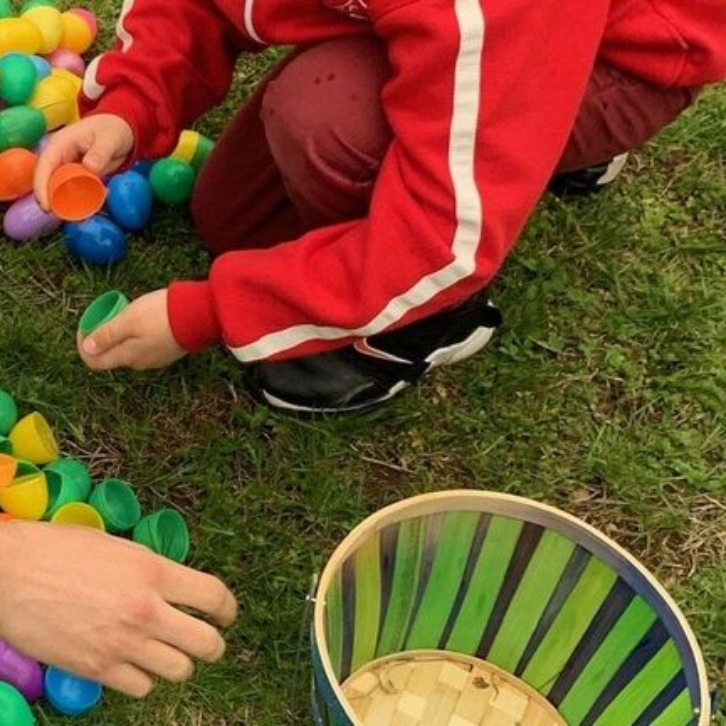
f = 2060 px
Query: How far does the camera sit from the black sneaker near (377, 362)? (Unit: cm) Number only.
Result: 163.8
